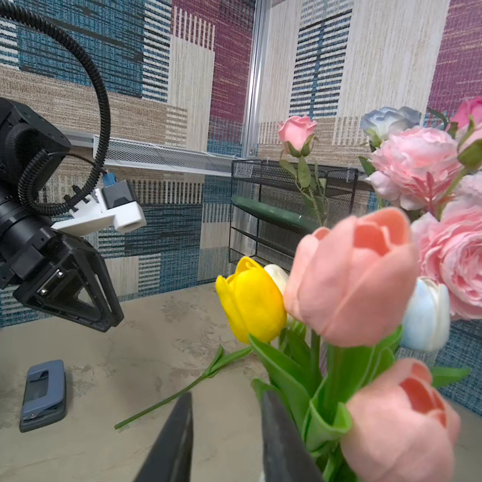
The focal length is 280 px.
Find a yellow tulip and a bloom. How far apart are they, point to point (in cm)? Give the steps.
Yellow tulip: at (251, 296), depth ≈ 15.1 cm
Bloom: at (355, 268), depth ≈ 7.8 cm
Offset across the image ≈ 2.9 cm
Depth offset = 15.1 − 7.8 = 7.3 cm
Total distance = √(offset across the image² + depth offset²) = √(2.9² + 7.3²) = 7.9 cm
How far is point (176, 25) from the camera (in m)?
0.732
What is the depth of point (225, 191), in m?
0.964
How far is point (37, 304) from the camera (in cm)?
27.7
